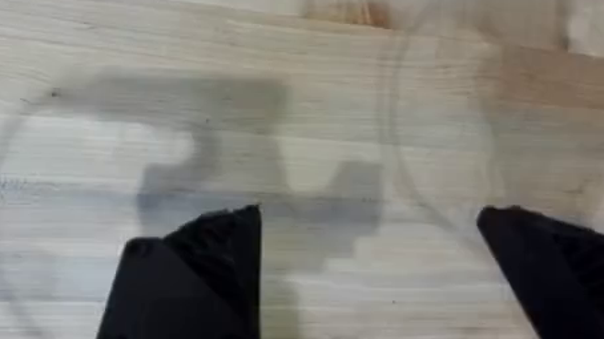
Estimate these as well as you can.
greater camera distance (the surface at x=81, y=333, the surface at x=447, y=126): the surface at x=447, y=126
measured depth of the surface at x=141, y=226: 360 millimeters
nearest to cam (the surface at x=97, y=47|the surface at x=274, y=271): the surface at x=97, y=47
the surface at x=97, y=47–the surface at x=447, y=126 distance: 284 millimeters
viewer distance to the surface at x=437, y=311: 434 millimeters
estimated depth of the surface at x=476, y=109: 424 millimeters
